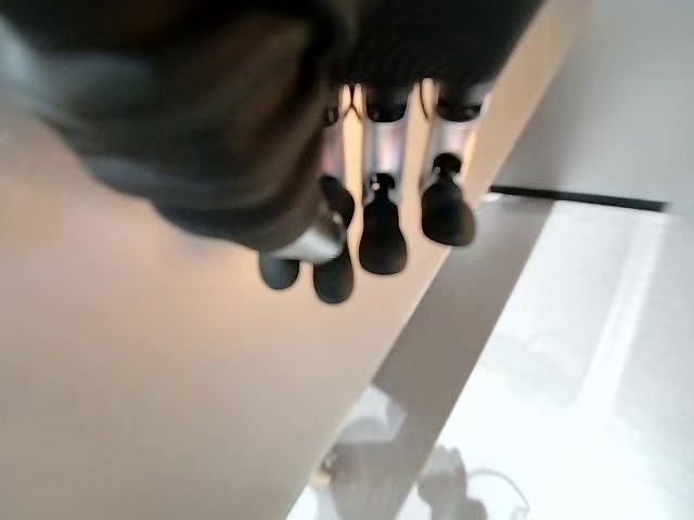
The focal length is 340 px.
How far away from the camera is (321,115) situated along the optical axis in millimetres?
81

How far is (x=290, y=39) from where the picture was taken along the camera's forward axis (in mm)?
64

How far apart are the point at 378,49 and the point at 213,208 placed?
2.11 inches

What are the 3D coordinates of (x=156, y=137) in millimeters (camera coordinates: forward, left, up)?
(63, 32, 26)

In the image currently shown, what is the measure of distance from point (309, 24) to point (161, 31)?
28 millimetres

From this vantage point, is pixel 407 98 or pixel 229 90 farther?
pixel 407 98

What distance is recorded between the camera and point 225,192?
0.248ft

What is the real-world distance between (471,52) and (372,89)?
3.02 inches

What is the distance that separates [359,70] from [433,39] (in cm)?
1.8

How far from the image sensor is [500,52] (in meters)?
0.084

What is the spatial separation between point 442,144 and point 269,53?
12.7 centimetres

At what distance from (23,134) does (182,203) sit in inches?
9.35

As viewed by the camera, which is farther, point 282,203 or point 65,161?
point 65,161

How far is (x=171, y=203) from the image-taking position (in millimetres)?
79

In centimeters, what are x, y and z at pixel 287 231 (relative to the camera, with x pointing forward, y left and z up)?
(9.1, 1.1, 1.2)

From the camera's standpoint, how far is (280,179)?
0.078 metres

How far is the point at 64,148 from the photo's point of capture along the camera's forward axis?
240 mm

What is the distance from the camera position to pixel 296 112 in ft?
0.241

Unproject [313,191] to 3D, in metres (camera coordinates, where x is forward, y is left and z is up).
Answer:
(0.090, 0.004, 0.022)

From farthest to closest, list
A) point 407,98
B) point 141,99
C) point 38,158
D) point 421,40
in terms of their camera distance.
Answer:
point 38,158, point 407,98, point 421,40, point 141,99

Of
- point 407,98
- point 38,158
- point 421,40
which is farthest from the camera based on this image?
point 38,158

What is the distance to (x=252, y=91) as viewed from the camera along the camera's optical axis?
0.064 metres

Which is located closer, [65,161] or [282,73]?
[282,73]
